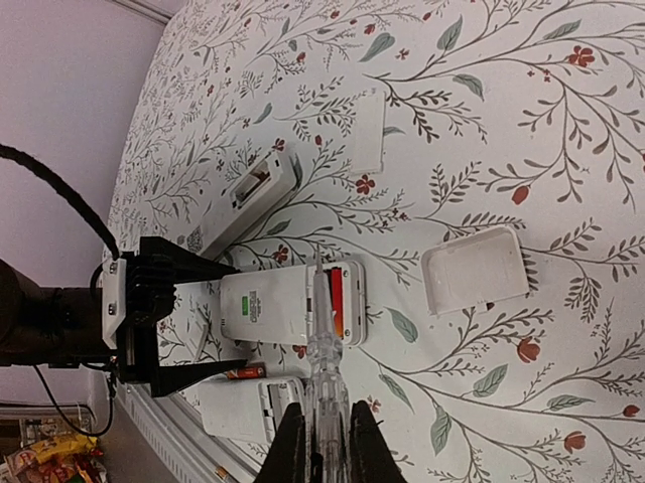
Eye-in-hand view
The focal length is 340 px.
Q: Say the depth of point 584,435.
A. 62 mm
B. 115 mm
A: B
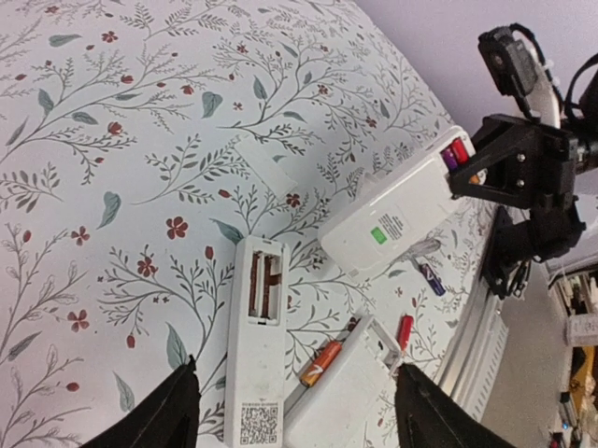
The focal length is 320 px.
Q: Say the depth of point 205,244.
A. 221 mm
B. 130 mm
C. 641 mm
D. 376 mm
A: A
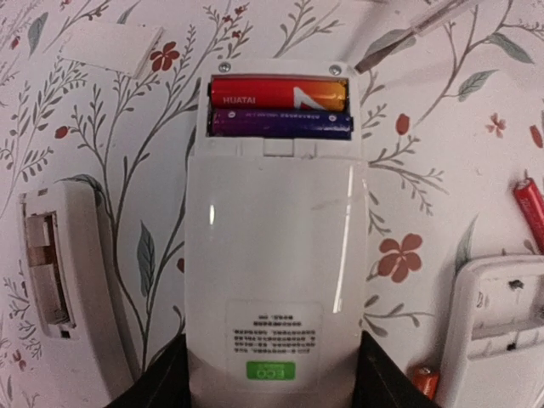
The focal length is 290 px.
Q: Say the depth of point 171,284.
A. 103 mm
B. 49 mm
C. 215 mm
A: A
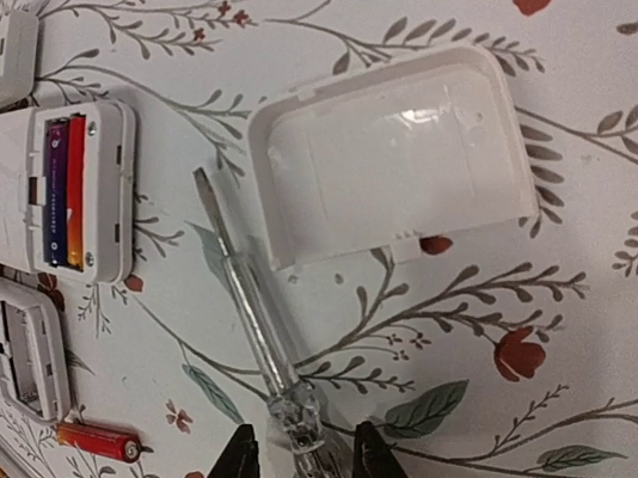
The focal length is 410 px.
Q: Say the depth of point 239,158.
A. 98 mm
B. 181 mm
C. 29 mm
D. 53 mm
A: A
